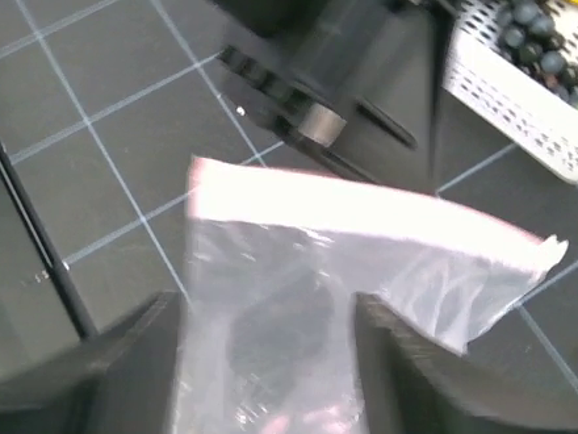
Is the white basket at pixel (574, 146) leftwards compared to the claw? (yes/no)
No.
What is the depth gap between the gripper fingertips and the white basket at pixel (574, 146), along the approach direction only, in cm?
19.9
